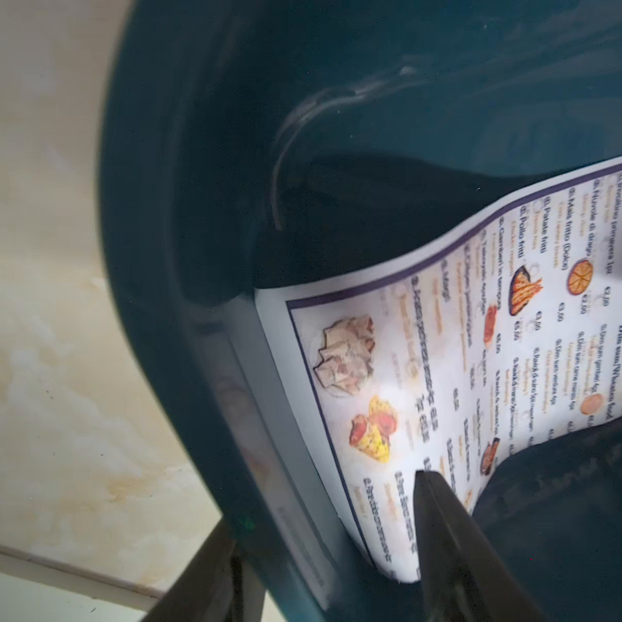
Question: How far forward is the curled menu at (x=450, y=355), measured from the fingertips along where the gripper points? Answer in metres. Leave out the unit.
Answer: 0.049

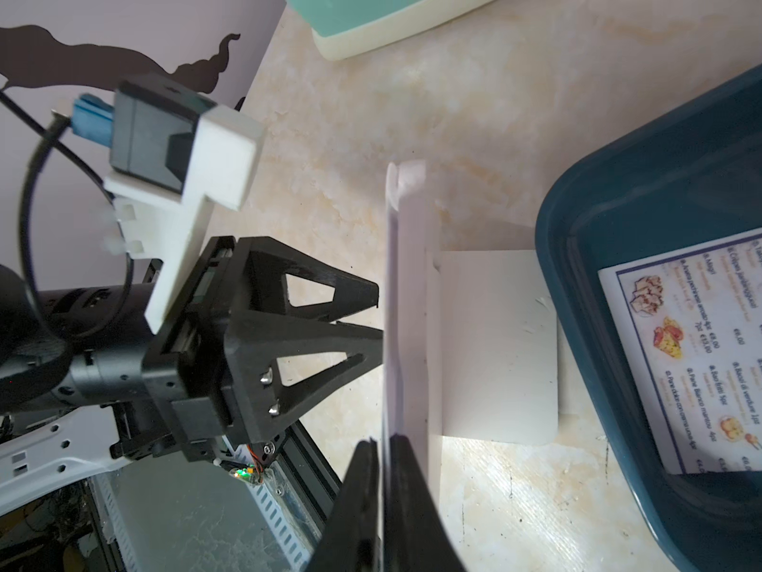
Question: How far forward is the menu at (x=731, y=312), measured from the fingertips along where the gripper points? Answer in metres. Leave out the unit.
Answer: 0.122

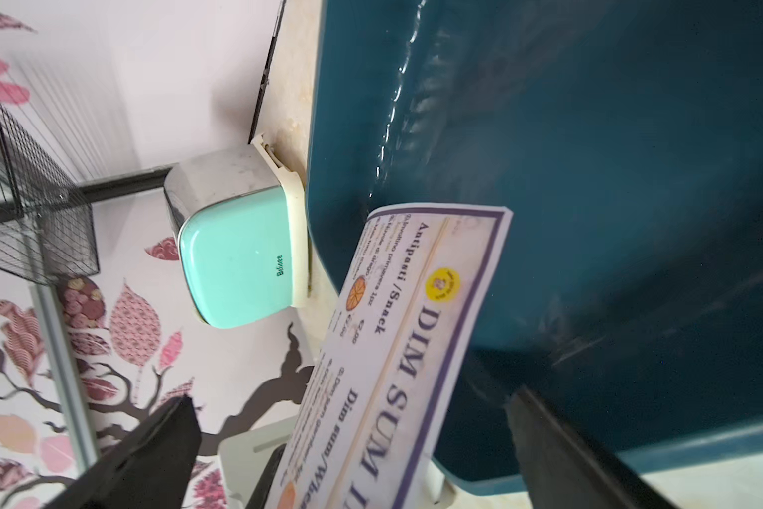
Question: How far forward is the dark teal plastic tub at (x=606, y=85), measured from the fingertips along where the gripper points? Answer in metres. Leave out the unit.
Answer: 0.101

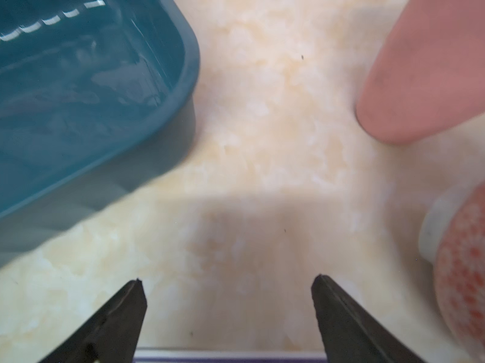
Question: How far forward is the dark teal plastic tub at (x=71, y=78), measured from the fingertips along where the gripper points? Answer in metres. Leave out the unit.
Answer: 0.153

